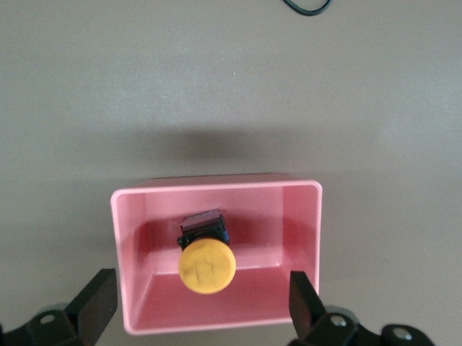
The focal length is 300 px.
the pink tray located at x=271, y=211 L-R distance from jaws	5.6 cm right
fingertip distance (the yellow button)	3.1 cm
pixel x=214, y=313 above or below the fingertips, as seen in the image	below
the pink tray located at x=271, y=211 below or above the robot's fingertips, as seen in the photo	above
